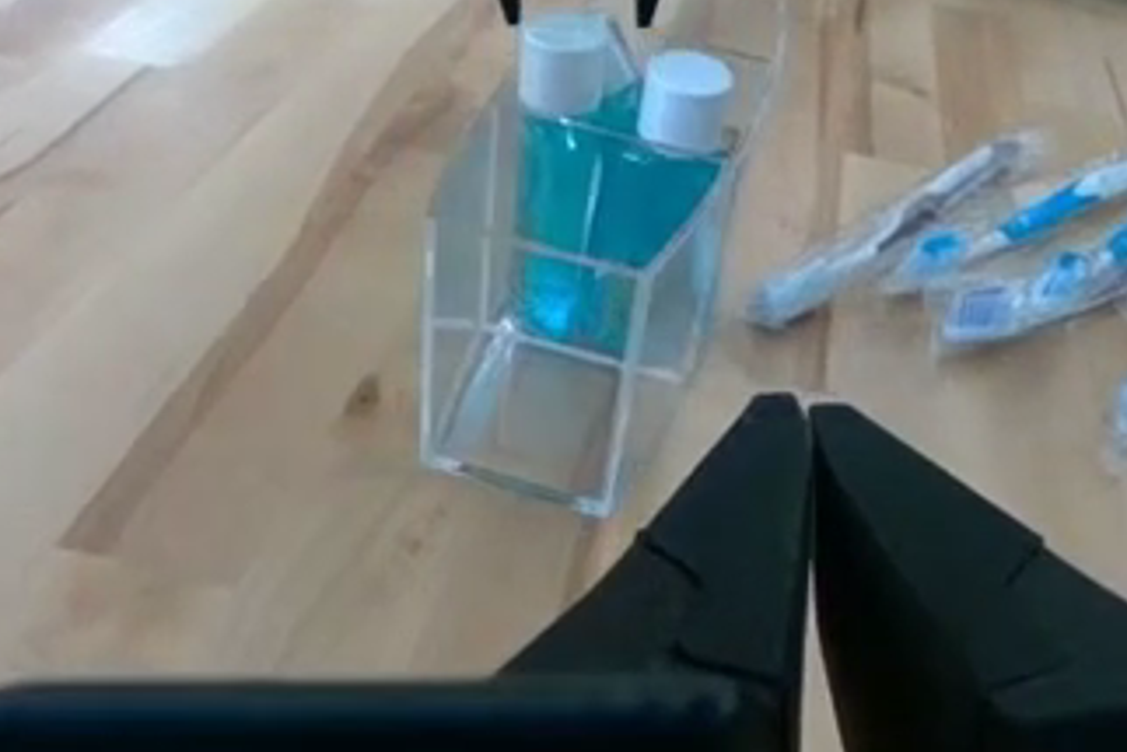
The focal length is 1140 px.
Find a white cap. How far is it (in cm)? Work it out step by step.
Location: (687, 78)
Edge pixels: (678, 147), (693, 54)
Apparent span = √((693 − 678)² + (147 − 54)²) = 94 px
Real span ≈ 2.5 cm
Distance = focal length × real span / apparent span = 1140 × 2.5 / 94 = 30.3 cm
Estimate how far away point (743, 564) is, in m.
0.072
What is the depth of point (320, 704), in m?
0.035
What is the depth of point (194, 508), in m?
0.257
